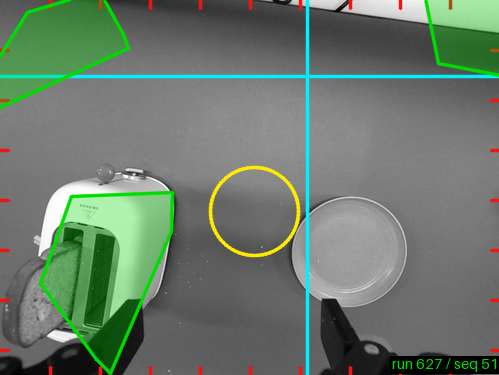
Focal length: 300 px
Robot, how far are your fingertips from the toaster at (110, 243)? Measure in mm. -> 300 mm
